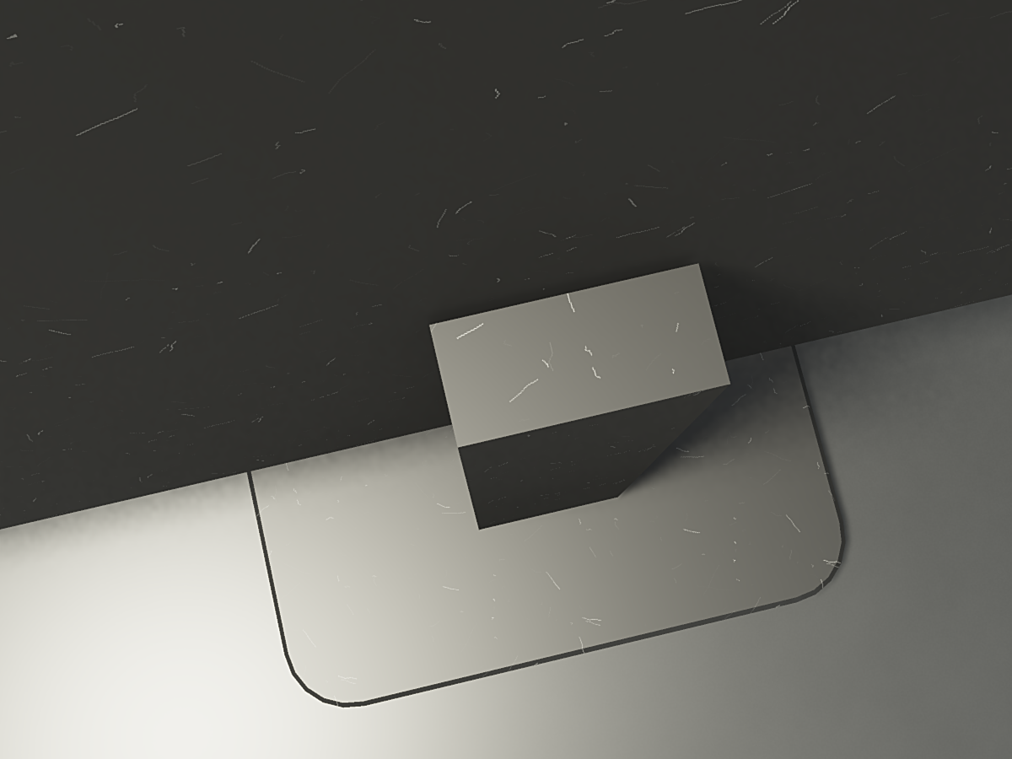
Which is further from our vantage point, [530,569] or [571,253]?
[530,569]

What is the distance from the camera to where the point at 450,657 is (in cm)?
53.4

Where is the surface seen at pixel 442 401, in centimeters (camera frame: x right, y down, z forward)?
(-1.7, 0.6, 38.6)

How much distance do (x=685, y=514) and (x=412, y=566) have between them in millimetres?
106

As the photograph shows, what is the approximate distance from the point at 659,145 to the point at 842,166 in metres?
0.050

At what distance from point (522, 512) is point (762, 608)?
0.351 ft

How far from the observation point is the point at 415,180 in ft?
0.635

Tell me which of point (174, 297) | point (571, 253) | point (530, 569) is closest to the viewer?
point (174, 297)

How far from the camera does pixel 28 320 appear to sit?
0.710 ft

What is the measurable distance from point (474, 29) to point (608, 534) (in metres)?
0.407

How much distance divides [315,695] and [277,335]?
298 millimetres

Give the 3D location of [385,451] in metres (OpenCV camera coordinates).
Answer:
(-0.047, 0.028, 0.546)

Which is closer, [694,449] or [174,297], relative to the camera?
[174,297]

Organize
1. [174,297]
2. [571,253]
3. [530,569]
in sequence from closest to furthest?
1. [174,297]
2. [571,253]
3. [530,569]

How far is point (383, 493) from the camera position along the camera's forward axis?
0.544m

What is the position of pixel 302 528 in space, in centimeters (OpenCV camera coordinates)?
(-7.8, 5.7, 54.1)

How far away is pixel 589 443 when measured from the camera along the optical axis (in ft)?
1.066

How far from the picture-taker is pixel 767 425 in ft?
1.800

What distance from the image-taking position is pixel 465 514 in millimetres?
543

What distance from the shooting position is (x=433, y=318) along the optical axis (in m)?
0.281

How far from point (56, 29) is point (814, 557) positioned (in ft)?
1.488

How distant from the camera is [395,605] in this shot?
0.537m

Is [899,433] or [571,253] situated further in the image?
[899,433]
